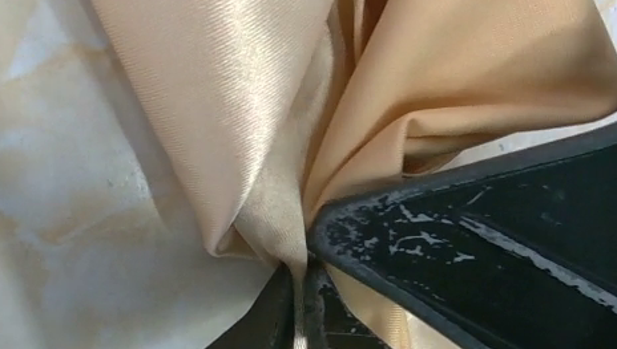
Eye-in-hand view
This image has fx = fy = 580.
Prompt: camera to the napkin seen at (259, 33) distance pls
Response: 11.5 cm

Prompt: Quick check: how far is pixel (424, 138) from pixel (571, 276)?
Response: 4.6 cm

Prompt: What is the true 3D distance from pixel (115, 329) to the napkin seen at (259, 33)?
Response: 7.2 cm

